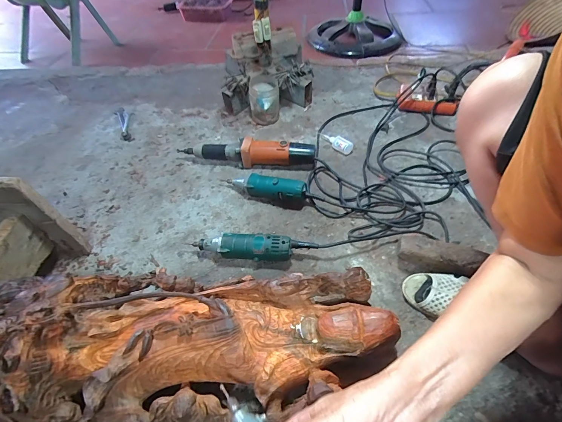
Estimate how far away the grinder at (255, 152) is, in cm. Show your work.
Edges: (183, 148), (312, 163)
Real size: about 36.3 cm
Size in the image = sqrt((312 - 183)^2 + (163 - 148)^2) = 130 px
Focal length: about 290 px
Distance from the camera = focal length * real size / size in the image = 290 * 36.3 / 130 = 81.0 cm
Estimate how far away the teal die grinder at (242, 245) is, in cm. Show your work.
Edges: (192, 244), (292, 249)
Real size: about 21.1 cm
Size in the image = sqrt((292 - 192)^2 + (249 - 244)^2) = 100 px
Distance from the camera = focal length * real size / size in the image = 290 * 21.1 / 100 = 61.2 cm
